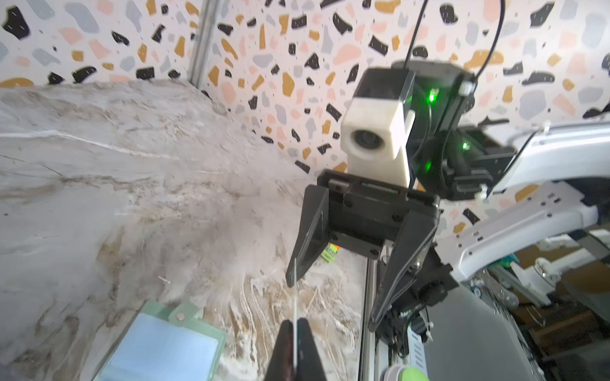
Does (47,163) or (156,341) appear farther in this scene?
(47,163)

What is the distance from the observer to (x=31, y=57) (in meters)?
0.381

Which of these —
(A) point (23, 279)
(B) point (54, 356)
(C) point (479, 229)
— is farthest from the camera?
(C) point (479, 229)

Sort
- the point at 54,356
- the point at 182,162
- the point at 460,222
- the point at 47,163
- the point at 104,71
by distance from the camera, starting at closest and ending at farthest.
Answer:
the point at 54,356, the point at 47,163, the point at 182,162, the point at 104,71, the point at 460,222

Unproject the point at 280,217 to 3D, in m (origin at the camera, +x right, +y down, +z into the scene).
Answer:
(-0.056, 0.057, 0.496)

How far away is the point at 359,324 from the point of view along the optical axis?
41.2 centimetres

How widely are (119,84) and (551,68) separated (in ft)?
3.170

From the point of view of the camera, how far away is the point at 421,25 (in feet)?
1.919

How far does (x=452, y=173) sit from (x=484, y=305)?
74.4 cm

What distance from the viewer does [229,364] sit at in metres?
0.259

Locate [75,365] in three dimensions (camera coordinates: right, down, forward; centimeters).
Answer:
(-21.5, 15.2, 19.2)

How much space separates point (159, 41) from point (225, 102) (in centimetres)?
22.8

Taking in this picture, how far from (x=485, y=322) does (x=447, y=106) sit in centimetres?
74.8

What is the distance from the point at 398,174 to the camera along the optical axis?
18.8cm

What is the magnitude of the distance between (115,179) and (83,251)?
0.125m

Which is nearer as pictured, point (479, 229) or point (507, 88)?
point (479, 229)

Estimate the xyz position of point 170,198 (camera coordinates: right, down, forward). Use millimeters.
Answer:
(-228, 14, 374)

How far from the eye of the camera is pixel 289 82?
701 mm

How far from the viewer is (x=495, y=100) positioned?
1.981 feet

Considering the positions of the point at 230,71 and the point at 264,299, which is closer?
the point at 264,299

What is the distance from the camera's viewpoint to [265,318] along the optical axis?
0.323m

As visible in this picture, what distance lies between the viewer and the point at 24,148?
30.2cm

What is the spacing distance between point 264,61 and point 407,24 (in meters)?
0.384
